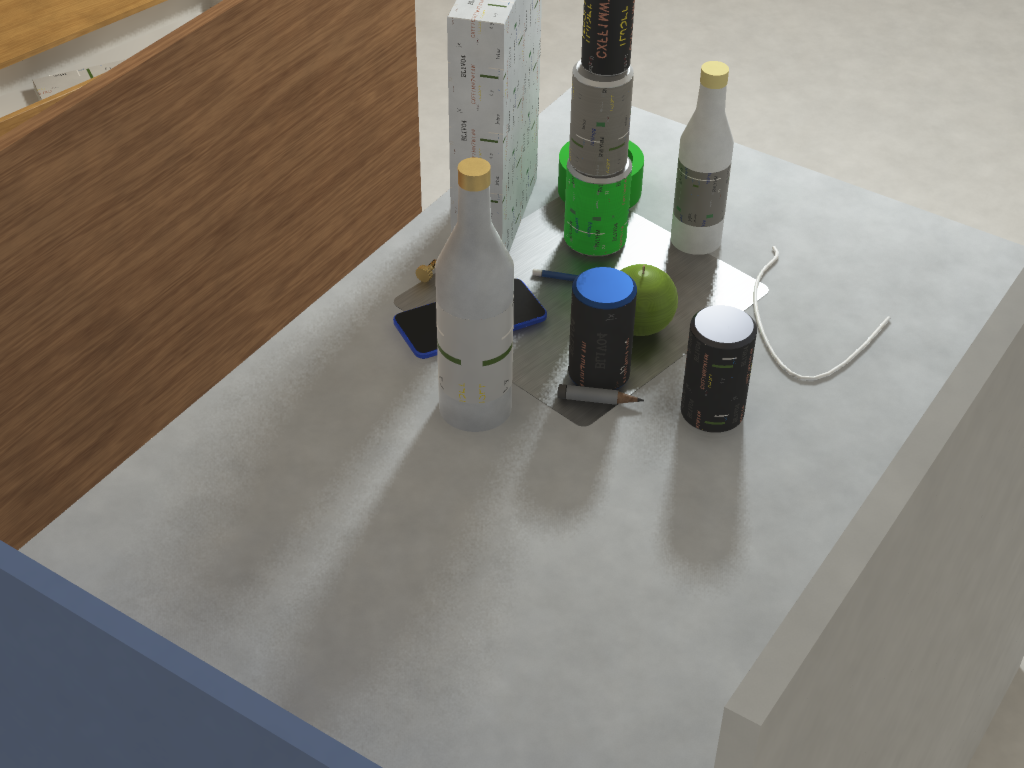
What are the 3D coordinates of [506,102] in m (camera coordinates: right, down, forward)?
(-0.006, -0.299, 1.666)

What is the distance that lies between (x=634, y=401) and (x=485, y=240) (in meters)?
0.270

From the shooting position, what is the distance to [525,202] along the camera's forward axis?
74.21 inches

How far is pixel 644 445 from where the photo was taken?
159.9cm

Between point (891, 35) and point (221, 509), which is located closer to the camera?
point (221, 509)

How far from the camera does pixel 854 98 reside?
11.125ft

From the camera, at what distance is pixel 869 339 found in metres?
1.717

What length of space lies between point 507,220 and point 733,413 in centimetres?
36.8

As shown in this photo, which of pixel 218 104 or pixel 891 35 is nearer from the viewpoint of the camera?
pixel 218 104

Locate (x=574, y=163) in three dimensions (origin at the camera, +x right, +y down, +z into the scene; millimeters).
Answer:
(70, -246, 1755)

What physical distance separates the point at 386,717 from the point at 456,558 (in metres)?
0.189

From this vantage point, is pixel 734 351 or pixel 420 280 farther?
pixel 420 280

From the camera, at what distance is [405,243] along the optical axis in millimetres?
1842

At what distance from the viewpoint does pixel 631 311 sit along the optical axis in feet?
5.229

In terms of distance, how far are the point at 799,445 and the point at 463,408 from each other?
344 millimetres

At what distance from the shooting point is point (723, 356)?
1538 mm

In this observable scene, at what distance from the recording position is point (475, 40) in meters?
1.608
